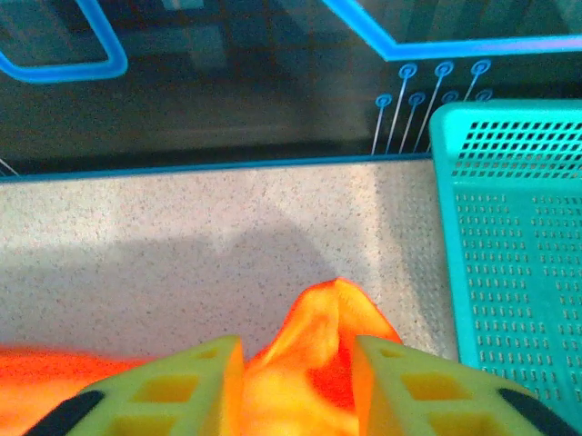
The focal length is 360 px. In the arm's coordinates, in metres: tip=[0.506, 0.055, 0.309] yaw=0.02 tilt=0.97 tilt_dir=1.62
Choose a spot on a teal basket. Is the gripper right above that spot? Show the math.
Teal basket: pixel (509, 236)
Going straight down, the gripper lands at: (311, 400)
Offset right in the picture ~ 0.231 m
Offset up in the picture ~ 0.164 m
Picture right, in the arm's axes = (cos(yaw), sin(yaw)) = (cos(0.02), sin(0.02)) = (1.000, 0.020)
Picture up, in the arm's axes = (-sin(yaw), cos(yaw)) = (-0.020, 1.000)
Move = offset right * picture right + offset up * picture up = 0.231 * (1.000, 0.020) + 0.164 * (-0.020, 1.000) = (0.228, 0.169) m
Goal = tip + move = (0.506, 0.055) + (0.228, 0.169) = (0.734, 0.224) m
Distance to move = sqrt(0.228**2 + 0.169**2) = 0.284 m
Lined up (within 0.02 m)? 0.284 >= 0.02, so no
